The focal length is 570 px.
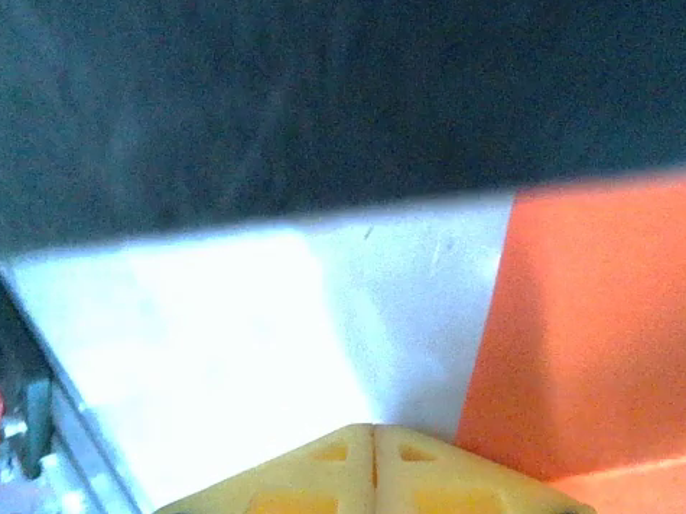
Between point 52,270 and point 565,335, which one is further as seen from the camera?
point 52,270

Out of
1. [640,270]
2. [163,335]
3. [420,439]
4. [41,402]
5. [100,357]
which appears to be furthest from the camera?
[41,402]

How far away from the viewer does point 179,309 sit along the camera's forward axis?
148 mm

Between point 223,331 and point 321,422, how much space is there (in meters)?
0.04

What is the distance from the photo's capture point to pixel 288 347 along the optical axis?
0.12m

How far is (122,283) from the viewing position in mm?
175

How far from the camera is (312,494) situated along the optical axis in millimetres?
72

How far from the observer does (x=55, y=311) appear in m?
0.23

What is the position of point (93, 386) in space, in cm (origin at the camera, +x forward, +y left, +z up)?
(21.2, 9.1, -4.7)

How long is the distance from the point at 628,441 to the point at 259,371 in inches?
3.11

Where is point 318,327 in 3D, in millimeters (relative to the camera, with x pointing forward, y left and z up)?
(106, 4, -13)

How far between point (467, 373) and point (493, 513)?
0.02 m

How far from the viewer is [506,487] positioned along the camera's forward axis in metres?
0.07

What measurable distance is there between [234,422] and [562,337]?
3.57 inches

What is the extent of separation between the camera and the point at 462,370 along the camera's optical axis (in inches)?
3.26

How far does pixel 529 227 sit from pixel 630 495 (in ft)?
0.11

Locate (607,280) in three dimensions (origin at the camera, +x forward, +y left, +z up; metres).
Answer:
(0.062, -0.030, -0.003)

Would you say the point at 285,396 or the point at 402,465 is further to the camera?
the point at 285,396

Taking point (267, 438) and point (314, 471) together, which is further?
point (267, 438)

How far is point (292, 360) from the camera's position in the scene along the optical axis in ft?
0.38

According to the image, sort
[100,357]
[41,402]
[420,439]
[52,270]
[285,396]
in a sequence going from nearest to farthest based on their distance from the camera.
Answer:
[420,439], [285,396], [100,357], [52,270], [41,402]

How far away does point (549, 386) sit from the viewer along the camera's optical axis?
0.07 meters

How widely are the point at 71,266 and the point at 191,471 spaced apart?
94mm
